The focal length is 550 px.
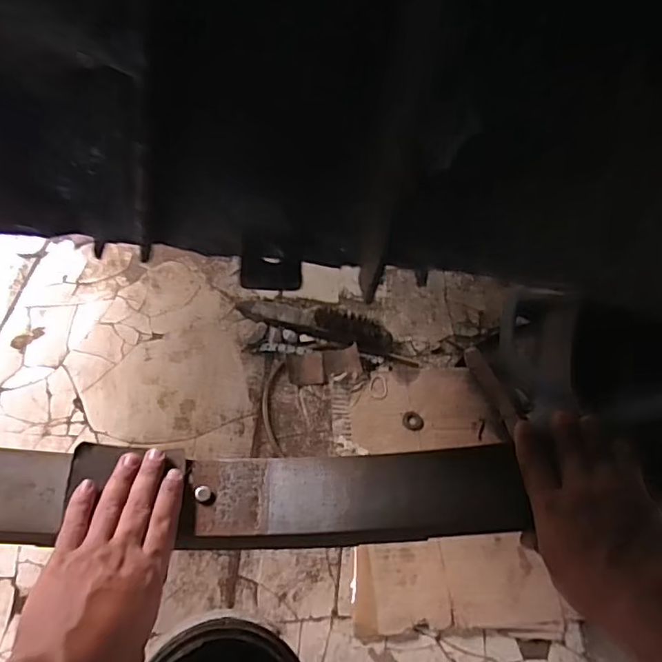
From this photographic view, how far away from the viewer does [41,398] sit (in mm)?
769

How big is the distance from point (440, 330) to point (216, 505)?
0.52 m

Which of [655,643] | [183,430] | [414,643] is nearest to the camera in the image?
[655,643]

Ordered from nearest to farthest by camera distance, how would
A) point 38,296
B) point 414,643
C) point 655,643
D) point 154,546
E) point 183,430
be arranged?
point 655,643 → point 154,546 → point 414,643 → point 183,430 → point 38,296

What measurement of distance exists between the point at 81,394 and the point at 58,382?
40 millimetres

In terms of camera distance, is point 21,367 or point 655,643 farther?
point 21,367

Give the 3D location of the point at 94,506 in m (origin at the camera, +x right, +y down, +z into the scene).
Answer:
(-0.175, 0.130, 0.409)

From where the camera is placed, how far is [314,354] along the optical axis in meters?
0.81

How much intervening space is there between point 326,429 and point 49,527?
402 mm

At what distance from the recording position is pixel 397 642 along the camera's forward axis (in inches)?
24.18

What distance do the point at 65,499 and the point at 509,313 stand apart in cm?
62.7

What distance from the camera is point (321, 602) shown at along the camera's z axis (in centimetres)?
63.3

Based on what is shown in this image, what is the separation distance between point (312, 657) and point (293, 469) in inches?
10.94

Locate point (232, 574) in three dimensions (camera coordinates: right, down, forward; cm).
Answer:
(-11.5, 28.5, 64.7)

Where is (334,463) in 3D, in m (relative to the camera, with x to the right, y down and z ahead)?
(0.003, 0.110, 0.458)

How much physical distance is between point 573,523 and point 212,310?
636mm

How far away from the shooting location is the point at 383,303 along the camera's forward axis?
88.3cm

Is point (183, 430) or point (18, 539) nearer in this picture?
point (18, 539)

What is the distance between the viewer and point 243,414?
30.14 inches

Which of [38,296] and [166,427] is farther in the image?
[38,296]

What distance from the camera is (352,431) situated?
74.6cm

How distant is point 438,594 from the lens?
63.4 cm

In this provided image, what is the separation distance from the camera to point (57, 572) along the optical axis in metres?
0.36
